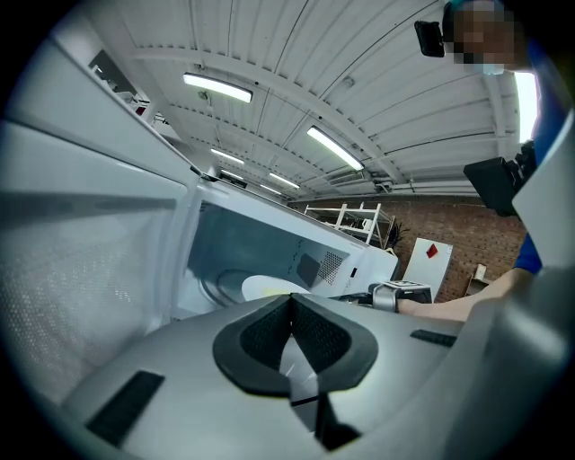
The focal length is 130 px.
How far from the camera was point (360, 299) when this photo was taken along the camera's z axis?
0.572ft

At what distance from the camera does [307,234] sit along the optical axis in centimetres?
21.7

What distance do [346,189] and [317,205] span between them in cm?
160.7

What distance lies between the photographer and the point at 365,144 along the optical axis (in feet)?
6.201

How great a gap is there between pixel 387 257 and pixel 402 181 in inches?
127.56

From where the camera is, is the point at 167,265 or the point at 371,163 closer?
the point at 167,265

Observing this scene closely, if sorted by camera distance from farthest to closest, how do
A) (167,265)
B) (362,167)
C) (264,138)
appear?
(264,138) → (362,167) → (167,265)

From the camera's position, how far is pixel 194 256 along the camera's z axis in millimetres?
289

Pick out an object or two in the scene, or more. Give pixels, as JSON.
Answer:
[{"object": "open door", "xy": [89, 270]}, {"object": "plate", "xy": [269, 288]}]

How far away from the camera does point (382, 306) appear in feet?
0.421

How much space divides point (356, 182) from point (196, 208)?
3.662m

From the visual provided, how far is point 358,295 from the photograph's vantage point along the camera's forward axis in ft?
0.597

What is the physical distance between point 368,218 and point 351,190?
1.266m

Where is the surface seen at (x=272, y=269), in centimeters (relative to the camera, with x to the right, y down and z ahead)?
(-5.9, 14.4, 47.9)

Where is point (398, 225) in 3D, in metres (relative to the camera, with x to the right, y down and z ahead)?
(2.100, -0.067, 2.198)

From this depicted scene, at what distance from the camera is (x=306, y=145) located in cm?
291.4

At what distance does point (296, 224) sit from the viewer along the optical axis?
207 millimetres
